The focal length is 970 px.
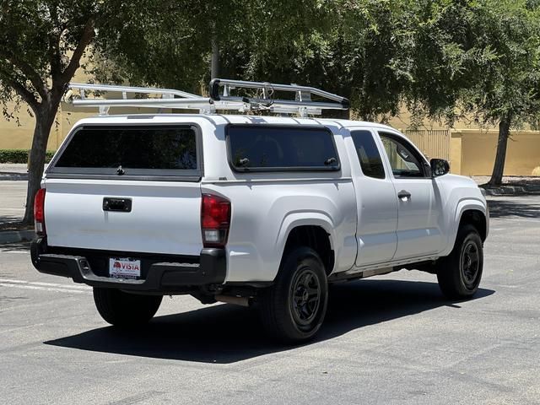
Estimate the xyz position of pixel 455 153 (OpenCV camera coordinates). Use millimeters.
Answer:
(8239, -2158, 42938)

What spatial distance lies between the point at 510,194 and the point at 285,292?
26.4 metres

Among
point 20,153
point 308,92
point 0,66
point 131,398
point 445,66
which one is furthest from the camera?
point 20,153

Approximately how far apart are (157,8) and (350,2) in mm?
3613

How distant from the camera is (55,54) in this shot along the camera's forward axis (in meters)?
18.8

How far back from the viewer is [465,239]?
420 inches

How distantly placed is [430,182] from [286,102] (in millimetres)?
2205

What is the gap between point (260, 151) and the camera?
27.1ft

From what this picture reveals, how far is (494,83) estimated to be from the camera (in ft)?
80.2

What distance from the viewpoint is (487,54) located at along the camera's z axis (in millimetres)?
22969

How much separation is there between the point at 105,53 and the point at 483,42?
9541 mm

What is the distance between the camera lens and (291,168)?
8.45 metres

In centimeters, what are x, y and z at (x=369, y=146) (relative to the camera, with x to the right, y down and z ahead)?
(99, -56, 955)

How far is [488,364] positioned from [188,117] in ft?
10.2

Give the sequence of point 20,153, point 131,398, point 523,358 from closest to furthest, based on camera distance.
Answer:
1. point 131,398
2. point 523,358
3. point 20,153

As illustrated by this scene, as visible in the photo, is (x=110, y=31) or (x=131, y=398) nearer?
(x=131, y=398)

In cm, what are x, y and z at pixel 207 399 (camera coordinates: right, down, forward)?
(-42, 133, 652)

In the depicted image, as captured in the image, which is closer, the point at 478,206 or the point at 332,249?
the point at 332,249

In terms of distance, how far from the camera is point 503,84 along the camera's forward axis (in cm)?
2514

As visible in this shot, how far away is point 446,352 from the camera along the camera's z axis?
7996 millimetres

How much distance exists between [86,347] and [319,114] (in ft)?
10.6

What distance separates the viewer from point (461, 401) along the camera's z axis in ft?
21.3

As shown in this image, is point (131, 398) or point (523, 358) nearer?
point (131, 398)
